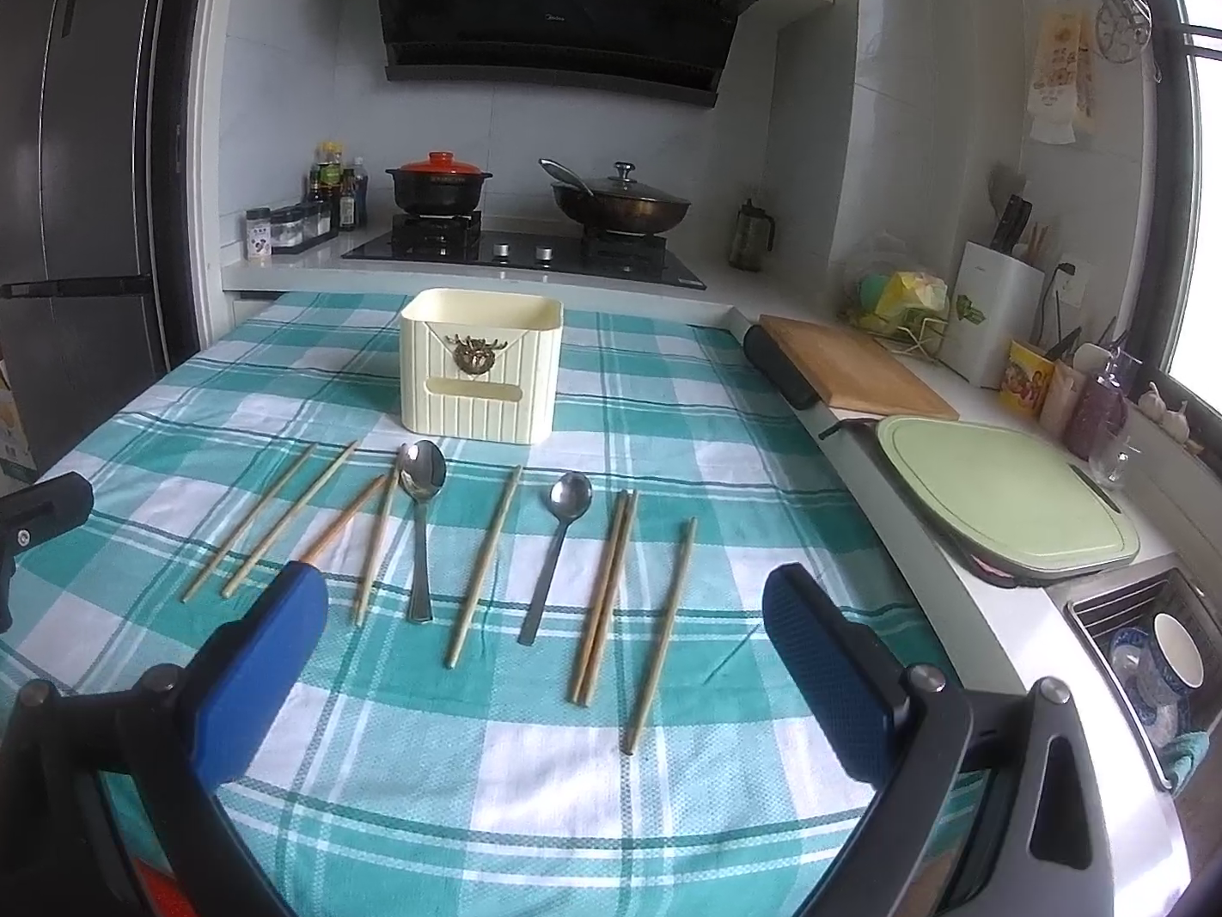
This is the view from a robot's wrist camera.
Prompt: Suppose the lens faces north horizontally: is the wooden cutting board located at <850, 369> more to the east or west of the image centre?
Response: East.

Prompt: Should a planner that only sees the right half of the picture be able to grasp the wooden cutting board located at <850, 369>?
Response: Yes.

